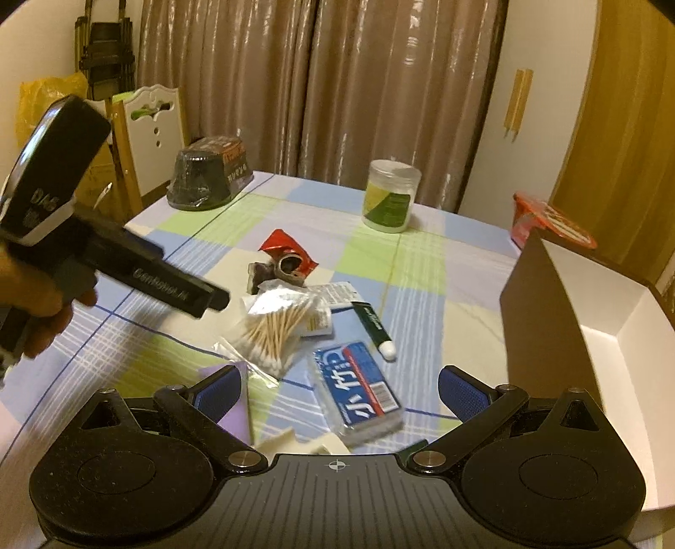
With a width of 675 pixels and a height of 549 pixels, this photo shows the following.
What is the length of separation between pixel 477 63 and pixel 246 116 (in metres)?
1.097

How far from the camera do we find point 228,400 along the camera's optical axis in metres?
0.108

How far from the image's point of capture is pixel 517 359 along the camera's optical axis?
285 millimetres

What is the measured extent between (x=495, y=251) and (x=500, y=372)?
273 millimetres

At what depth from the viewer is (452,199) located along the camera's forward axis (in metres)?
1.379

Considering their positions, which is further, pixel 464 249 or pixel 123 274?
pixel 464 249

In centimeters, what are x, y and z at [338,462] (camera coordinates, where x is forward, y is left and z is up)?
(5.7, 0.0, -3.4)

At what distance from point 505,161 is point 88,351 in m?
1.124

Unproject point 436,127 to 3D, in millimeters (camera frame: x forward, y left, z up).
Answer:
(1218, -441, 733)

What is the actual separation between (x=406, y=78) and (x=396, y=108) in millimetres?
153

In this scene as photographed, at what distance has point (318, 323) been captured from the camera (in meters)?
0.299

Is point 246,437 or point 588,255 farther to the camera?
point 588,255

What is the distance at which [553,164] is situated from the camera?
1.795 ft

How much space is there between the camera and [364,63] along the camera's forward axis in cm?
110.7

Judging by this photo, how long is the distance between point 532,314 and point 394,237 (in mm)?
256

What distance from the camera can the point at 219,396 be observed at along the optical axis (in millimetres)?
102

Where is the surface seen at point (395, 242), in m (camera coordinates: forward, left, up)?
(0.475, -0.090, 0.078)

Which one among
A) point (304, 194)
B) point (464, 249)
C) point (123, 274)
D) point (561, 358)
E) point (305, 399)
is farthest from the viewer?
point (304, 194)

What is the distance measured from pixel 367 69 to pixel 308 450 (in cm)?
144.1

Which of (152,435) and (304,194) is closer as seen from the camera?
(152,435)

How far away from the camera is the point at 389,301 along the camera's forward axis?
1.205ft

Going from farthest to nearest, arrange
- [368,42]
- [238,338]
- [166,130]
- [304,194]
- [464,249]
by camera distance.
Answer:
[368,42], [166,130], [304,194], [464,249], [238,338]

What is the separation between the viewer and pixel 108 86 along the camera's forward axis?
44.38 inches
